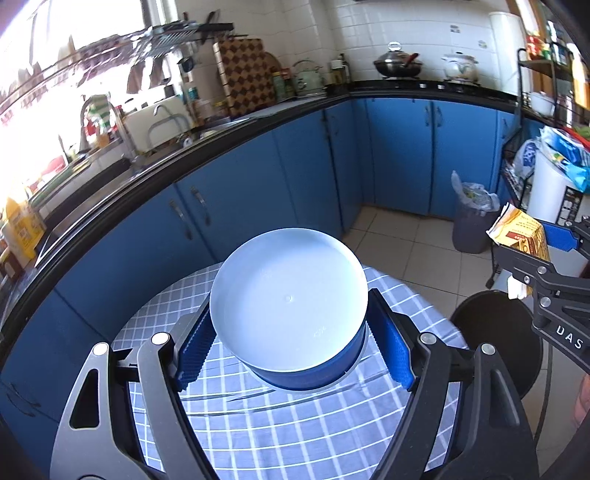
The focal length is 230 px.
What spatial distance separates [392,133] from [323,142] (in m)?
0.47

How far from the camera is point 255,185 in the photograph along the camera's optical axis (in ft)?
2.24

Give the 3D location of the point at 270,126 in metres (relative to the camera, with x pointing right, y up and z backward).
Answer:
(-0.077, 0.360, -0.677)

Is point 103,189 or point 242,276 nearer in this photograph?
point 242,276

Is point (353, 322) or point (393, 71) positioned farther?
point (393, 71)

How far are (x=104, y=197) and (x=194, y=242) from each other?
514 millimetres

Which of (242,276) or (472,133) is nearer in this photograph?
(242,276)

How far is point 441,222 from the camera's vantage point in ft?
4.07

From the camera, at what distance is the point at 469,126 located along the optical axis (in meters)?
0.80

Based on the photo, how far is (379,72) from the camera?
107.5cm

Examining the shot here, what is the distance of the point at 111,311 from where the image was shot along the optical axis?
1.216ft

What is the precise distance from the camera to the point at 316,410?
0.19 m

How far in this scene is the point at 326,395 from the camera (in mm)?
204

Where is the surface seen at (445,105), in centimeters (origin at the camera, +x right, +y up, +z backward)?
(76.6, 66.8, -81.6)

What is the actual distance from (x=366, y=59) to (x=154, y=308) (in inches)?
74.60

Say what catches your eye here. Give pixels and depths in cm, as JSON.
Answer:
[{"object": "checked tablecloth", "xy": [258, 425], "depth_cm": 18.7}, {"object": "blue tub", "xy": [291, 310], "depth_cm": 9.0}]

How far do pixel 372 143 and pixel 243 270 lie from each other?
1334 millimetres

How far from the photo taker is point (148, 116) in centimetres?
69.6
